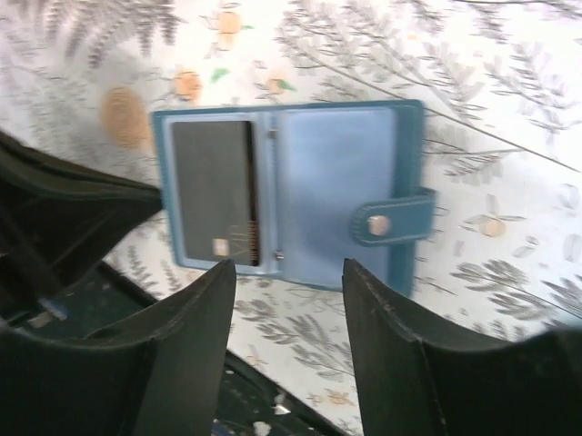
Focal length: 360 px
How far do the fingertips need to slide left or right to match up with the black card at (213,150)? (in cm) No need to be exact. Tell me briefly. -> Probably 4 cm left.
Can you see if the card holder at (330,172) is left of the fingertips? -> No.
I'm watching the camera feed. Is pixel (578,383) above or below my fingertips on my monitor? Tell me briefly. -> In the image, pixel (578,383) is below the fingertips.
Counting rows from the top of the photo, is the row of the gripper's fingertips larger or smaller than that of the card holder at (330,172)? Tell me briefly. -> The row number is larger for the gripper's fingertips.
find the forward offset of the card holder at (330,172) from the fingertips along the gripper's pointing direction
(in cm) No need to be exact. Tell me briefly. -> 6 cm more.
